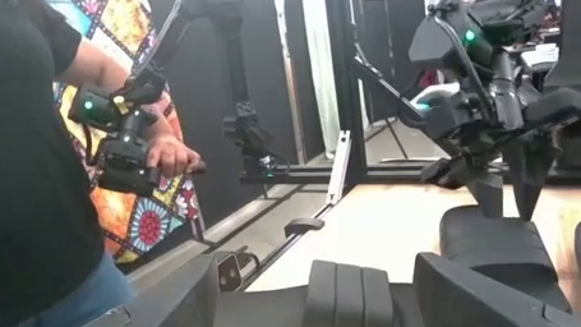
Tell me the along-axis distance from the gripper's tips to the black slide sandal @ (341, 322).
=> It's 20.1 centimetres.
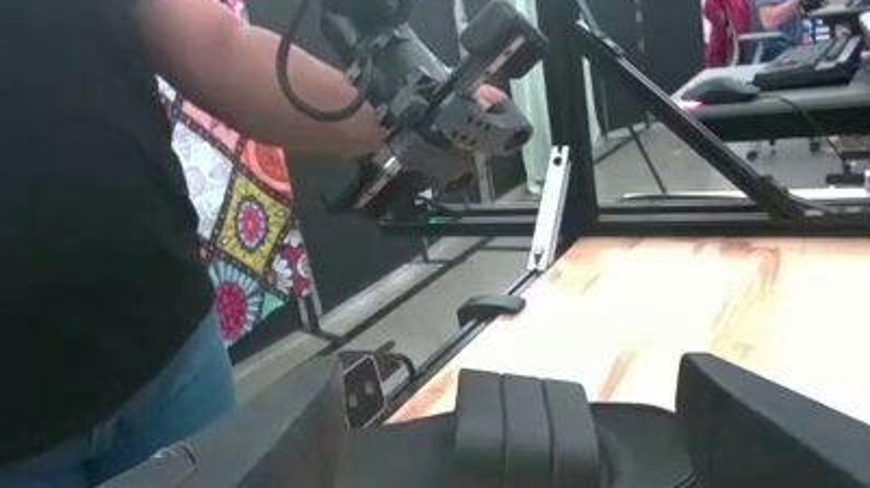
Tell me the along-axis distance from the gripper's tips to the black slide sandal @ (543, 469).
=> It's 20.2 centimetres.
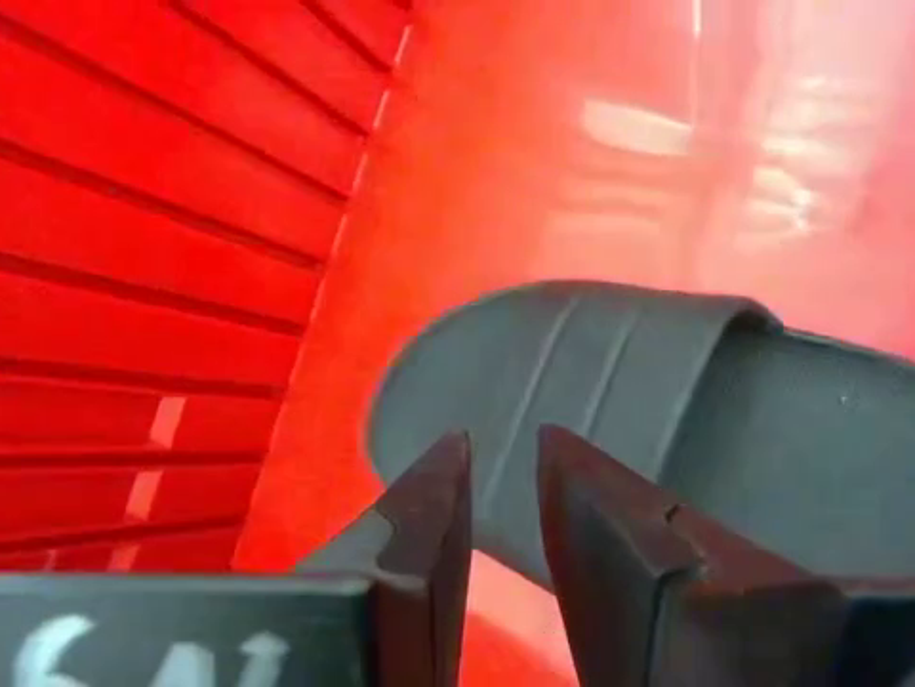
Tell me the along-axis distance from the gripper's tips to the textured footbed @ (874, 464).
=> It's 4.9 centimetres.
